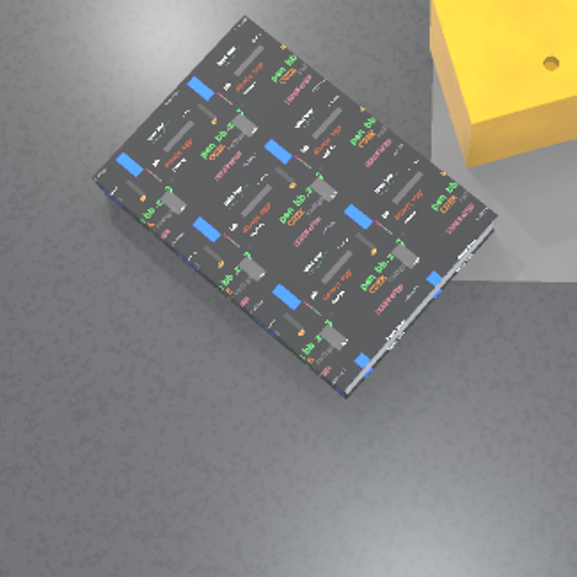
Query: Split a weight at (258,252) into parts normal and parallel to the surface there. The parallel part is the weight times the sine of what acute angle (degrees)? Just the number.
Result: 0
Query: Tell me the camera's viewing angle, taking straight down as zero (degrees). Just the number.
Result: 17
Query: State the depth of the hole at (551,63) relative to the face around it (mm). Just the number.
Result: 8
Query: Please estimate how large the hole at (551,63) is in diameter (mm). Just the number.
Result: 11
